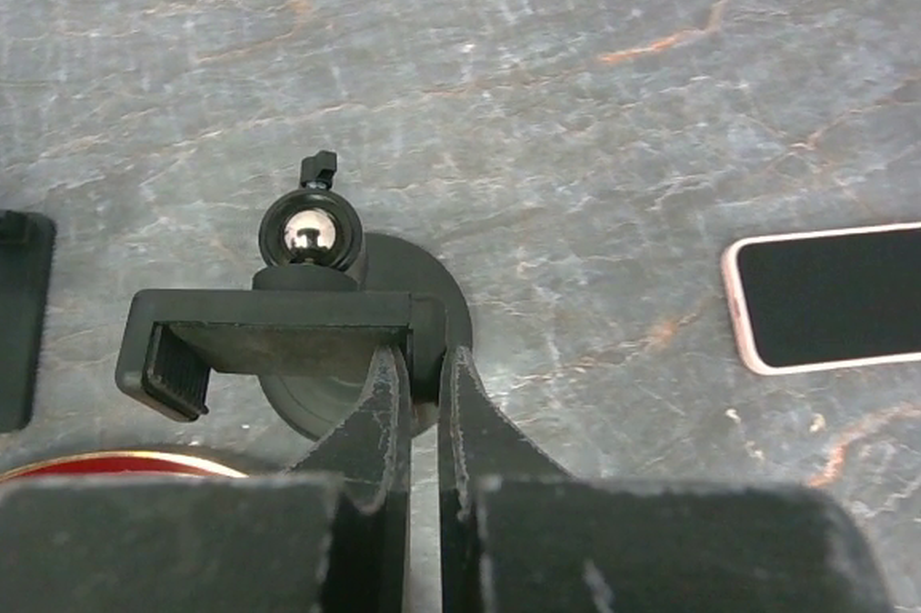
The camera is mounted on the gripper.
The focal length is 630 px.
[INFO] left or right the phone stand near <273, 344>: Left
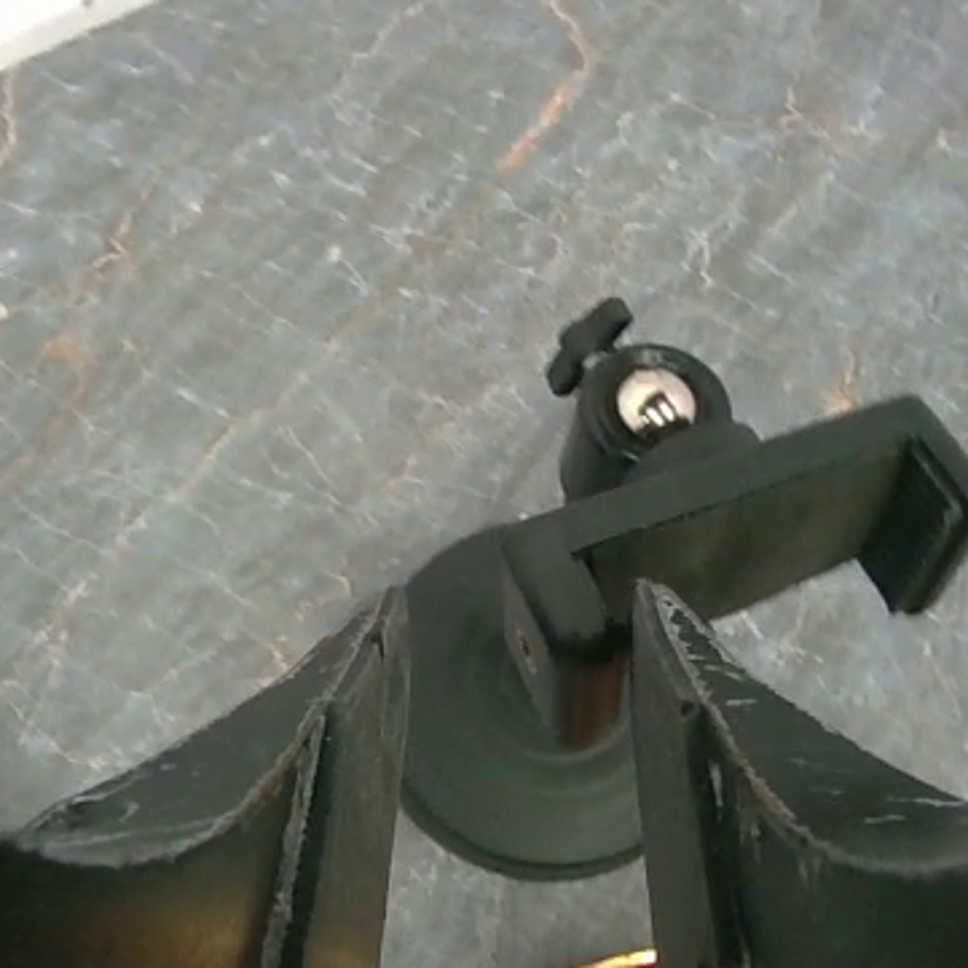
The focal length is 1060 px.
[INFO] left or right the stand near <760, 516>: Right
